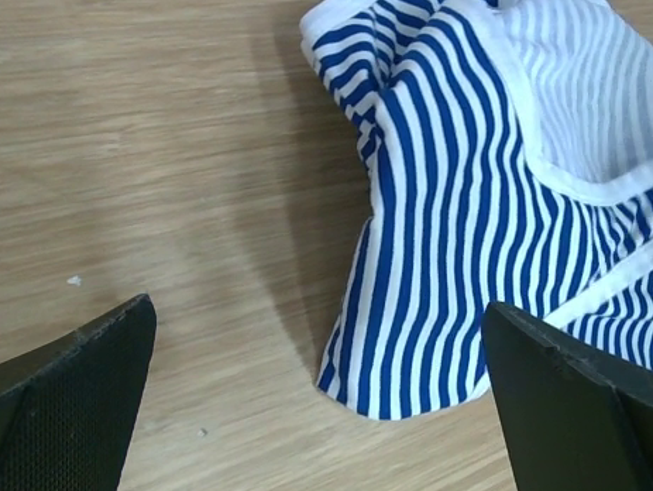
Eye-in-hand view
Operator: I'd like to know how much farther point (x=600, y=130) is than point (x=408, y=133) from where the camera is. Give it in m. Answer in JSON.
Robot: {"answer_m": 0.071}
Operator: Measure the straight-line distance from point (x=277, y=470) to point (x=408, y=133). Give it in m. Answer in JSON.
Robot: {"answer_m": 0.148}
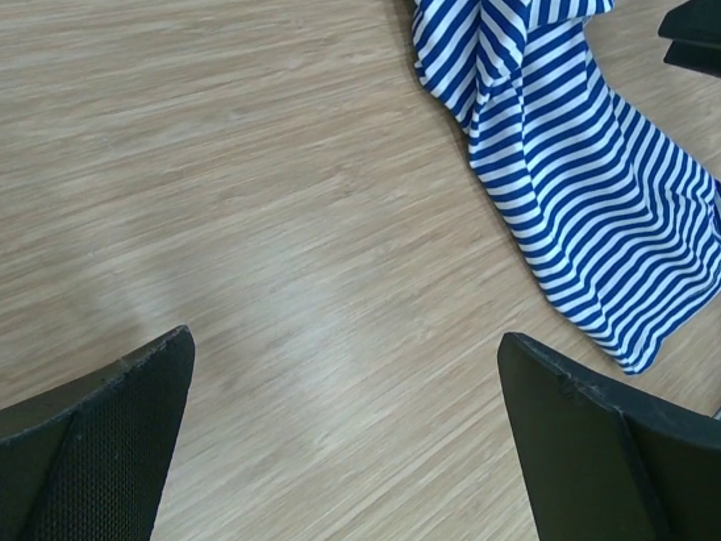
Operator: Measure the straight-line distance from point (x=417, y=25) to point (x=323, y=495). Give it in m. Answer in JSON.
Robot: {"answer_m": 0.240}
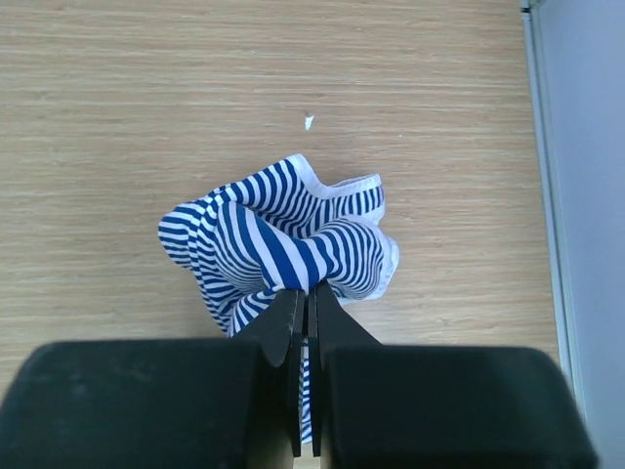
Operator: Measure the straight-line distance from point (x=106, y=77) to point (x=259, y=115). Give it in m. Answer in JSON.
Robot: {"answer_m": 0.184}
